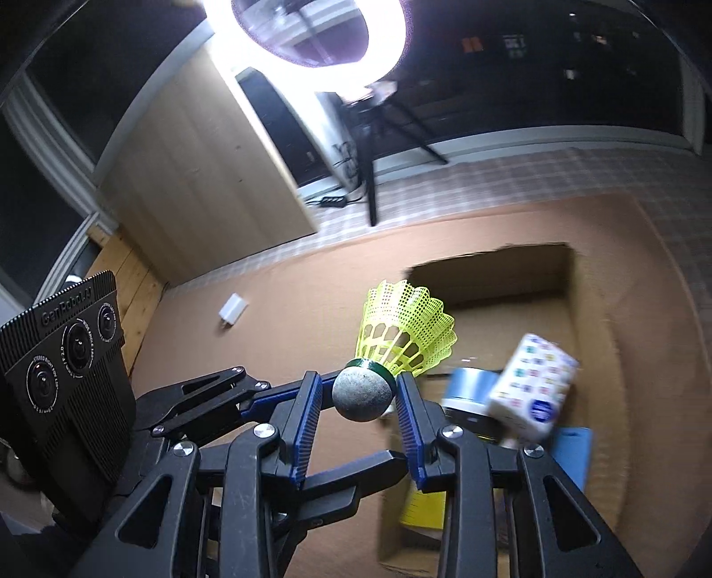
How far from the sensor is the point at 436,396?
23.8cm

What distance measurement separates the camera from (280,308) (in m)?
0.41

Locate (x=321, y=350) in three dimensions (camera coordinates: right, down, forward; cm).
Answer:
(-4.3, 5.0, 33.3)

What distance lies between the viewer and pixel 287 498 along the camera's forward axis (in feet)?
0.25

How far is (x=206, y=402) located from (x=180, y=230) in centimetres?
58.7

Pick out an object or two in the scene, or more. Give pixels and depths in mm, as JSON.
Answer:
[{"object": "white plug", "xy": [234, 310], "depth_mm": 442}, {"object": "blue can", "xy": [467, 387], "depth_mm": 203}, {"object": "mat", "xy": [312, 294], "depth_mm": 393}, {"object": "shuttlecock", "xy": [407, 334], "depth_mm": 145}, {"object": "box", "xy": [592, 320], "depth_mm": 162}, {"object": "white carton", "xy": [534, 378], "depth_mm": 169}]

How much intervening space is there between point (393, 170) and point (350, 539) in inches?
22.52

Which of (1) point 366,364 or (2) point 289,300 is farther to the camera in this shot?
(2) point 289,300

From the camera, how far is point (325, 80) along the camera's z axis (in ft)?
0.91

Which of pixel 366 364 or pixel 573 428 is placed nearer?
pixel 366 364

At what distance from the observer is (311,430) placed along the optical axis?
0.09m

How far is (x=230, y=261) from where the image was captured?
58.3 centimetres

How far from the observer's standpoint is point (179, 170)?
0.41 metres

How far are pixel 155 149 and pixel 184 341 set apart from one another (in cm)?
42.0

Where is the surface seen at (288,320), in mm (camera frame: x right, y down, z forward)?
(-99, 16, 388)

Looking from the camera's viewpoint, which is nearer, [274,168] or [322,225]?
[274,168]

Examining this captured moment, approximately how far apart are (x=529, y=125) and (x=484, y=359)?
46.5cm

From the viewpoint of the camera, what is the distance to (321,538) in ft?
0.67
